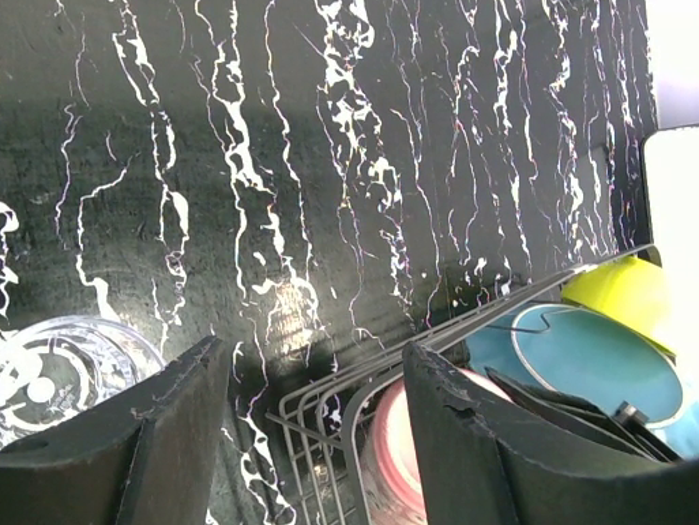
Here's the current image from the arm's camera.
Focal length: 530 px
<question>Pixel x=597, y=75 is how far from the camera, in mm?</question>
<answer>704 millimetres</answer>
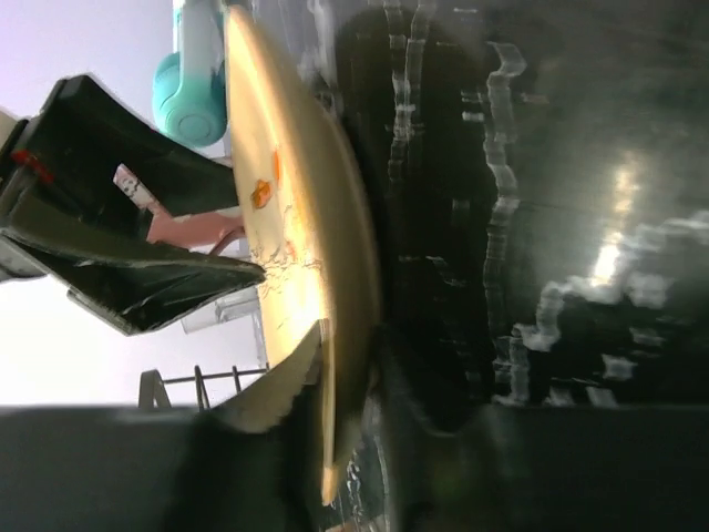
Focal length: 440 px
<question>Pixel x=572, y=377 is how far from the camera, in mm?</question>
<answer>75 millimetres</answer>
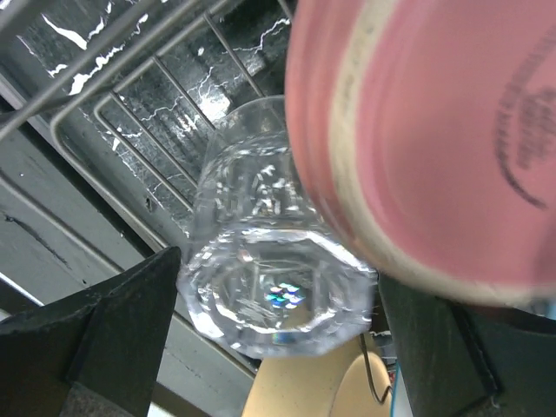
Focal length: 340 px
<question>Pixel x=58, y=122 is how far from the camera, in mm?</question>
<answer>203 millimetres</answer>
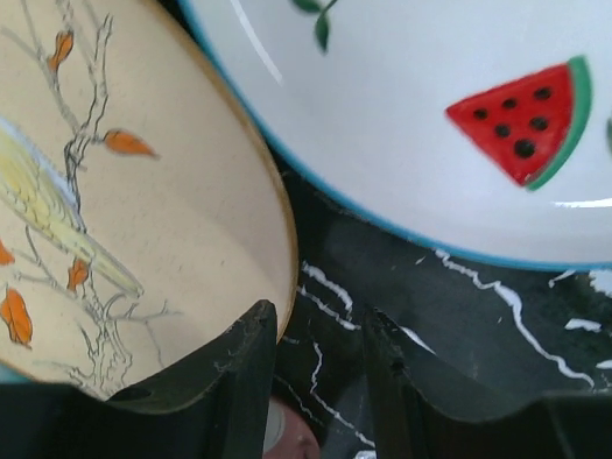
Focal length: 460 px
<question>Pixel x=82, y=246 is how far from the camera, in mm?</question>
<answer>198 millimetres</answer>
